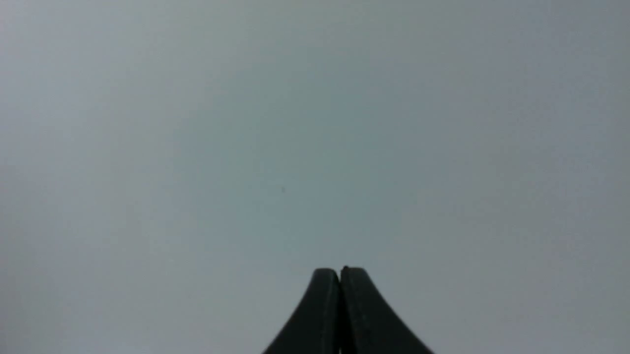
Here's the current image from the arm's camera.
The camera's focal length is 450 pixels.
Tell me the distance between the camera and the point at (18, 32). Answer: It's 46.4 cm away.
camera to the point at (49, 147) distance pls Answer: It's 48.4 cm away.
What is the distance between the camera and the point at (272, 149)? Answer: Close to 45.7 cm.
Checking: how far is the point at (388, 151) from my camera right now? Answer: I'd estimate 44.5 cm.
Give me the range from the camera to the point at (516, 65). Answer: 41.9 cm, roughly.
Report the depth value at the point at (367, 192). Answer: Maybe 45.5 cm.
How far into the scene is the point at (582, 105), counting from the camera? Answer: The point at (582, 105) sits about 42.1 cm away.
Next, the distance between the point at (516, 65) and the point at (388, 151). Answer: Just about 14.2 cm.
